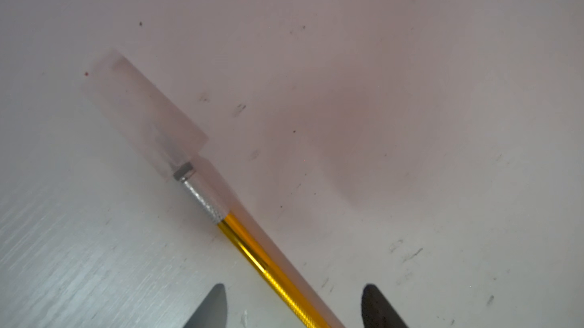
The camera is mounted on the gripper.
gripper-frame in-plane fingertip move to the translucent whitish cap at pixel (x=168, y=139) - 1.9 inches to the left, 1.8 inches up
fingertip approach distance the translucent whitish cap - 1.2 inches
